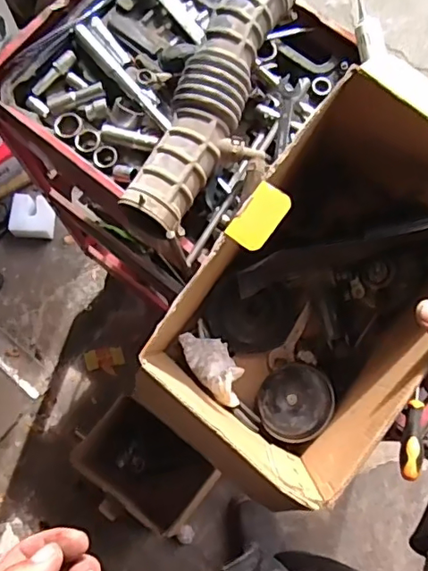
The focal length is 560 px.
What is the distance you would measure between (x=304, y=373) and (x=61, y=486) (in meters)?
0.963

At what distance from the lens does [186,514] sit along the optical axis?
1.150 metres

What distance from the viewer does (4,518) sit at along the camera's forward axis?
1306 mm

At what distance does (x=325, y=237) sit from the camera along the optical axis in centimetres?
63.5

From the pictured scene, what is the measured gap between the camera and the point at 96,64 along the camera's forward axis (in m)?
0.754

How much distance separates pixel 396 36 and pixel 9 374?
4.835 ft

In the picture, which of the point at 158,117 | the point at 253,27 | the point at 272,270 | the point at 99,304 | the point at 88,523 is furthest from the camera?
the point at 99,304

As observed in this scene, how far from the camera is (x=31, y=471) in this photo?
52.55 inches

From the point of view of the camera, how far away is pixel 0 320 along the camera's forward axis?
4.740 ft

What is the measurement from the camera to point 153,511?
4.358ft

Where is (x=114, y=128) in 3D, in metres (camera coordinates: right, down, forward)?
(-0.128, -0.203, 0.721)

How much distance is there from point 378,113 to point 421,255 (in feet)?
0.575

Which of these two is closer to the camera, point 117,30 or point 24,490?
point 117,30

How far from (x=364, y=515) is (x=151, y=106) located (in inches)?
41.89

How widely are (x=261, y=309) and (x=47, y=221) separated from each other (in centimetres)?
103.0

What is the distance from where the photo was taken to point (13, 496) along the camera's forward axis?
4.333 feet

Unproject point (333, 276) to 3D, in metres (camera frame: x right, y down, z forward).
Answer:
(0.123, -0.009, 0.573)

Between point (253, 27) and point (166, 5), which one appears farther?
point (166, 5)

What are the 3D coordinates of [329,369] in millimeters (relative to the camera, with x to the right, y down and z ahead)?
(123, 90, 596)

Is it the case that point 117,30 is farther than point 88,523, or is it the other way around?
point 88,523

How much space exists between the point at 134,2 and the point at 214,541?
111.4 cm

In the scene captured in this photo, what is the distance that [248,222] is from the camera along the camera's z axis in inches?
17.19

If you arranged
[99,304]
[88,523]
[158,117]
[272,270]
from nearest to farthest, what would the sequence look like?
1. [272,270]
2. [158,117]
3. [88,523]
4. [99,304]
